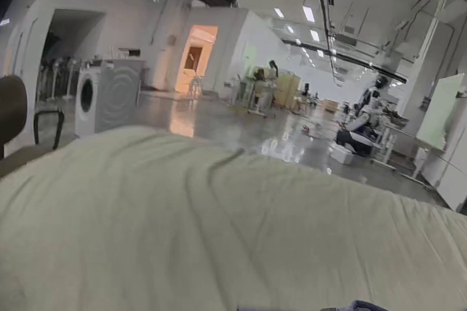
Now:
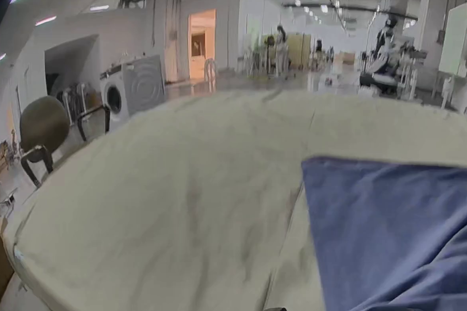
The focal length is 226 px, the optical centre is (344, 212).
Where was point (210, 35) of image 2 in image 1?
[207, 51]
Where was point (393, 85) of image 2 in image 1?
[368, 145]
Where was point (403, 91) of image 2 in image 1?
[378, 153]
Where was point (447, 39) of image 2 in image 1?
[431, 108]
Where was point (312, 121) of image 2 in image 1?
[257, 237]
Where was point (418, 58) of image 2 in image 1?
[399, 123]
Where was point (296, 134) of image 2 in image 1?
[226, 273]
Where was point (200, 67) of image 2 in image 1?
[187, 82]
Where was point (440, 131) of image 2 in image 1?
[422, 255]
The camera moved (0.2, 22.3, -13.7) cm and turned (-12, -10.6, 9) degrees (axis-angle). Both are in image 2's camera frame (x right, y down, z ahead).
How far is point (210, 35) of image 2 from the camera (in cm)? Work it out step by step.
In image 1: (207, 51)
Lens distortion: too large to triangulate
Depth by eye ≈ 451.1 cm
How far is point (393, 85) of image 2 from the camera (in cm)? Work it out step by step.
In image 1: (368, 145)
Lens distortion: too large to triangulate
Depth by eye ≈ 366.4 cm
